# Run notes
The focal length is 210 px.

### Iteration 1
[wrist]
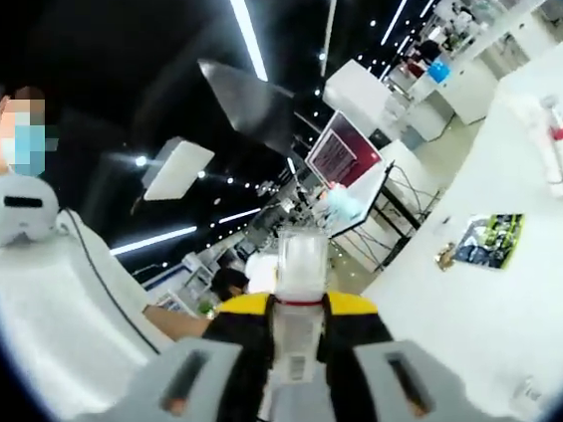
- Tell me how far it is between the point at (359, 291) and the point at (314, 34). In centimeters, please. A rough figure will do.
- 385 centimetres
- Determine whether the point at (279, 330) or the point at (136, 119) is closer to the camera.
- the point at (279, 330)
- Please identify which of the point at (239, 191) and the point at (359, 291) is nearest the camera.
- the point at (359, 291)
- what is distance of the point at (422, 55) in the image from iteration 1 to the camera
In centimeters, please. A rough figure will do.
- 292 centimetres
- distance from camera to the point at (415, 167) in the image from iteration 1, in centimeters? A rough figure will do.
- 176 centimetres

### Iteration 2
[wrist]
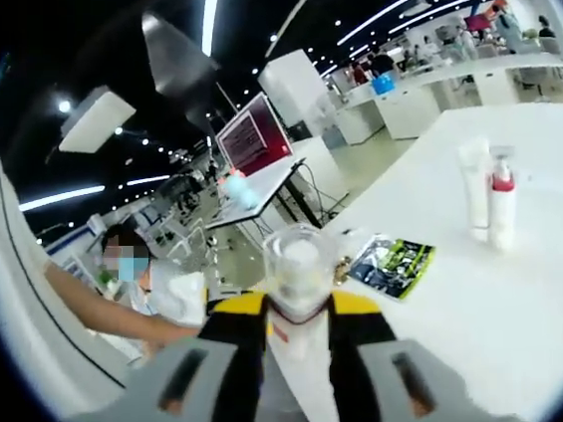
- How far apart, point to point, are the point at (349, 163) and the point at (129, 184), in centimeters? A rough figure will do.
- 533 centimetres
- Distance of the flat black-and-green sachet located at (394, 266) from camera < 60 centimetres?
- yes
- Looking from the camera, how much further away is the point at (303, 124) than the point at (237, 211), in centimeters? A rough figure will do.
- 385 centimetres
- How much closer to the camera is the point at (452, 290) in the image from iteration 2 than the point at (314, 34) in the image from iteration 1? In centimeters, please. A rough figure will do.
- 234 centimetres
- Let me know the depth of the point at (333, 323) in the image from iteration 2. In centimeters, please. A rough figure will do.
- 8 centimetres
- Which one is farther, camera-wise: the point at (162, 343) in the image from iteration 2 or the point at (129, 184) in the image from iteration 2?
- the point at (129, 184) in the image from iteration 2
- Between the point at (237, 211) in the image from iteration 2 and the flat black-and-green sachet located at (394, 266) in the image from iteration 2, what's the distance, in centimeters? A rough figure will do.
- 43 centimetres
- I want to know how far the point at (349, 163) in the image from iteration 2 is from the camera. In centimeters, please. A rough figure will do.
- 309 centimetres
